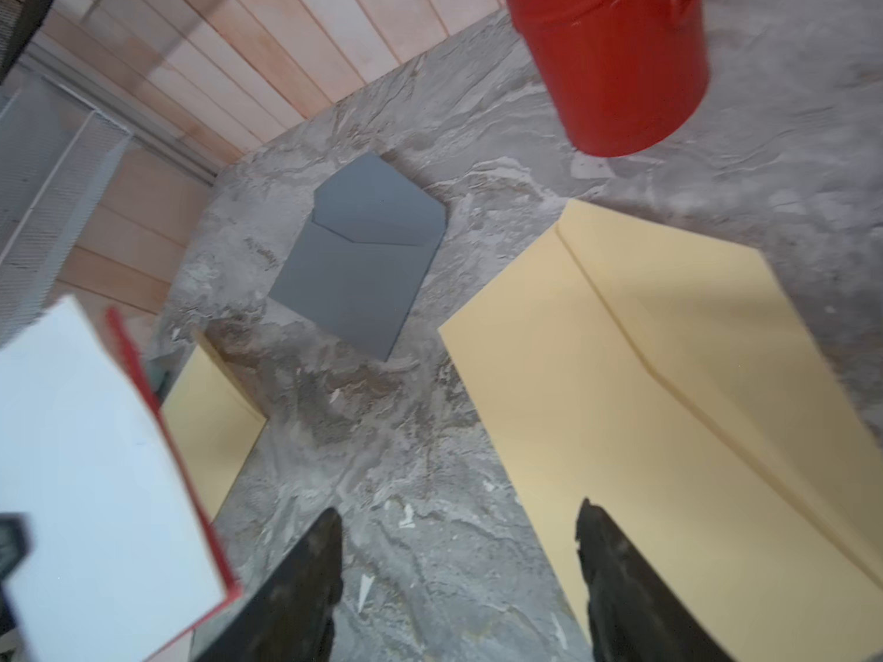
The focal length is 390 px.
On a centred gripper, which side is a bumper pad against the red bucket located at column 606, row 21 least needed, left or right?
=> Left.
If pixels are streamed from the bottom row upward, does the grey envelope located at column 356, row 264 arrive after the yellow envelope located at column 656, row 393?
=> Yes.
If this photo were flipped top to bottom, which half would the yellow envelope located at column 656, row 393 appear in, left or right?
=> Right.
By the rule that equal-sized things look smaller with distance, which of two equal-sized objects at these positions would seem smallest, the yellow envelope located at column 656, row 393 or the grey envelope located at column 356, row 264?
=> The grey envelope.
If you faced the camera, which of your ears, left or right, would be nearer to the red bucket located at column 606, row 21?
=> Left.
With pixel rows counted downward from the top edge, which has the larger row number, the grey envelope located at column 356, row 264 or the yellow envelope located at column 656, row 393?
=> The yellow envelope.
